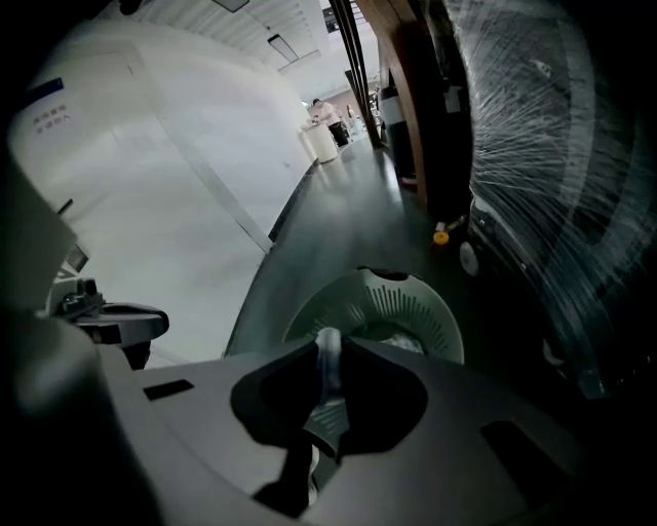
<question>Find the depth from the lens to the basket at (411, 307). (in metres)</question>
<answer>0.350</answer>
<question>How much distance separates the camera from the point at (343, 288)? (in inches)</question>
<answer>14.8</answer>
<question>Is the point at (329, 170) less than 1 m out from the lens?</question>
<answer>No.</answer>
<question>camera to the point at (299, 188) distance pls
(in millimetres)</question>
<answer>2052</answer>
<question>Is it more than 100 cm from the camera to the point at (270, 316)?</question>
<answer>No.</answer>
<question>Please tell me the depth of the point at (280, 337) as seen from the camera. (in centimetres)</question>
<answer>66.8</answer>
